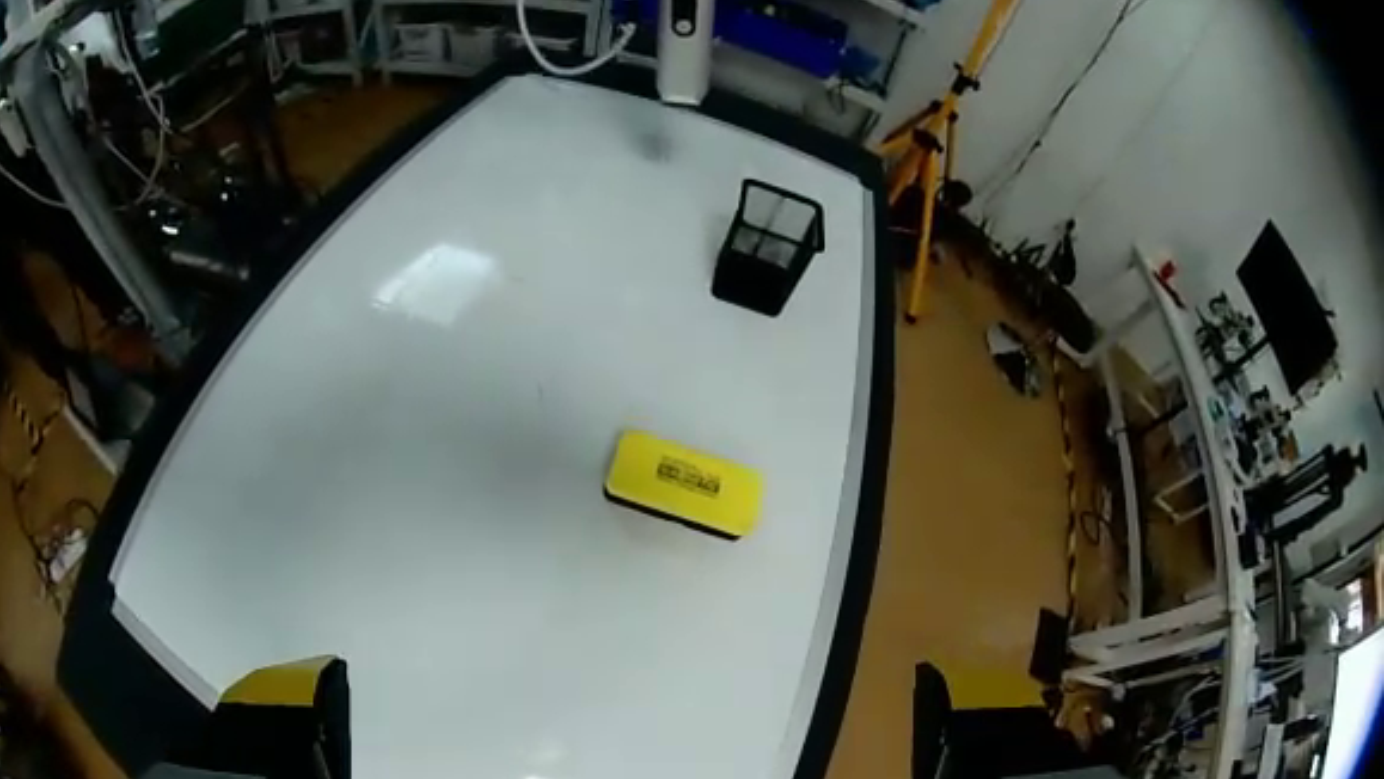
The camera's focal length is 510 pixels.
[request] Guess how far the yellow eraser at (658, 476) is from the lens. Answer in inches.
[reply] Around 13.8 inches.
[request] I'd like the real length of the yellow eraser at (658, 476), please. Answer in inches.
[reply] Around 4.2 inches.
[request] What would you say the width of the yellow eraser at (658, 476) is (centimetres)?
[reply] Around 5.2 centimetres.
